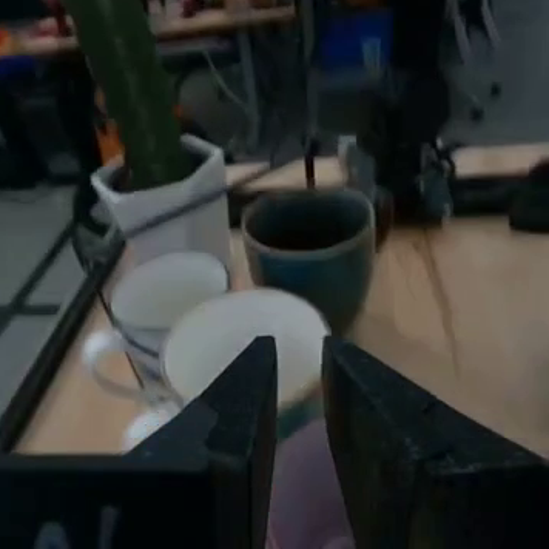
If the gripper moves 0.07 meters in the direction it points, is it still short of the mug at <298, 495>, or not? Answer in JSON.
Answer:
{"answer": true}
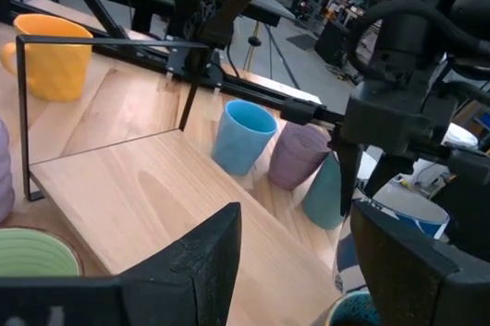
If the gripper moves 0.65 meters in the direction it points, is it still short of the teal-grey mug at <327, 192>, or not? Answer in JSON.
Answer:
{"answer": false}
